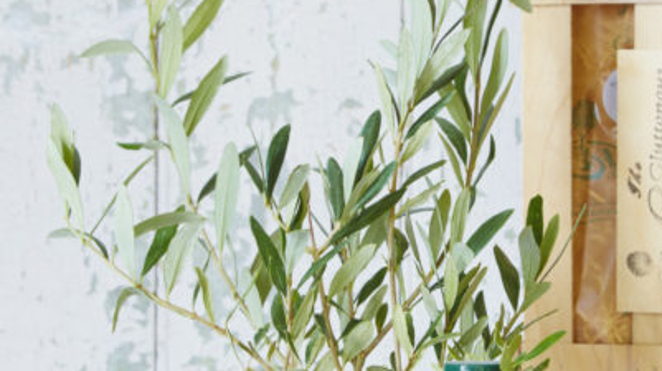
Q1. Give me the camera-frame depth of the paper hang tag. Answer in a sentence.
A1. In camera coordinates, the paper hang tag has a depth of 1.45 meters.

